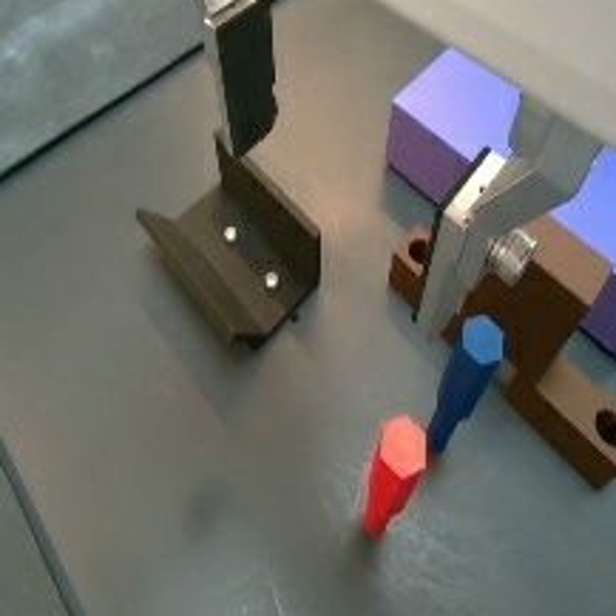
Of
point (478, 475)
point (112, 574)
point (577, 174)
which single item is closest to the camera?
point (577, 174)

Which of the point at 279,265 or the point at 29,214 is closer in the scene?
the point at 279,265

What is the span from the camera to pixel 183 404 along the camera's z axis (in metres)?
0.314

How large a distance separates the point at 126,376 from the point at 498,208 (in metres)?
0.289

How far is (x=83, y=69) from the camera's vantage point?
0.431 metres

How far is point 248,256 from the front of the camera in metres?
0.362

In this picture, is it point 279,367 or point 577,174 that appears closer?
point 577,174

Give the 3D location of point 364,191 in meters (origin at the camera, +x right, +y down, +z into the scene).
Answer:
(0.051, -0.079, 0.400)

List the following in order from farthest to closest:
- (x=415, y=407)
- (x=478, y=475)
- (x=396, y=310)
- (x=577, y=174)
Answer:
(x=396, y=310), (x=415, y=407), (x=478, y=475), (x=577, y=174)

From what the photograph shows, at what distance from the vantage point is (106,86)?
0.442 metres

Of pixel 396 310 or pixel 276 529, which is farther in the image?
pixel 396 310

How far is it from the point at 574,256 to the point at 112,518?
30.0 cm

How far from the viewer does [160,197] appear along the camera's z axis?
0.397m

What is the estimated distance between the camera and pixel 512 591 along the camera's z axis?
0.263 m

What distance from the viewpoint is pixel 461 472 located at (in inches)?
11.55

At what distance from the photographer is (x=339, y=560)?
27.1 centimetres

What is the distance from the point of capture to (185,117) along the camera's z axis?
1.452 feet

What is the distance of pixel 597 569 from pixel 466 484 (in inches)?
3.25

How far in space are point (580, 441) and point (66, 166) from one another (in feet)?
1.485

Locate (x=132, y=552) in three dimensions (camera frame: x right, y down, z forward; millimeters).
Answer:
(-108, 113, 273)

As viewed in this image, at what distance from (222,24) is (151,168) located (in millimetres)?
302

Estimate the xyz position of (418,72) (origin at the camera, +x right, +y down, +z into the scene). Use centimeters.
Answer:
(12.0, -19.1, 47.4)

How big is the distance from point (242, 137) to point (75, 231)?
28.1 centimetres
